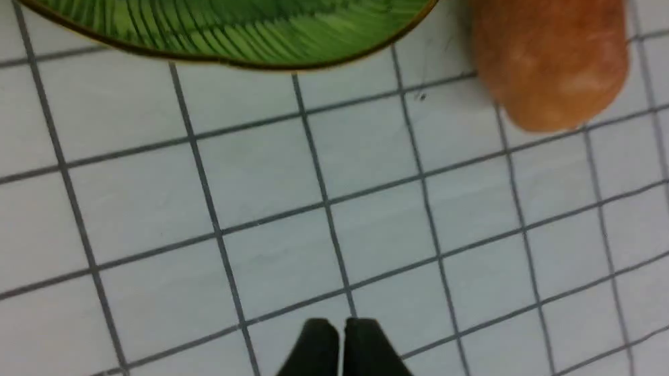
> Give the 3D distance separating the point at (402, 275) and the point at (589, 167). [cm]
12.9 cm
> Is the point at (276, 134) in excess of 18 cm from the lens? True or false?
true
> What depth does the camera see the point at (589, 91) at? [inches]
10.7 in
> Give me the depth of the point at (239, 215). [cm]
26.2 cm
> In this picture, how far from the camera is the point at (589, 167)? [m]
0.336 m
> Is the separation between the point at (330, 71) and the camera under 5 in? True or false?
false
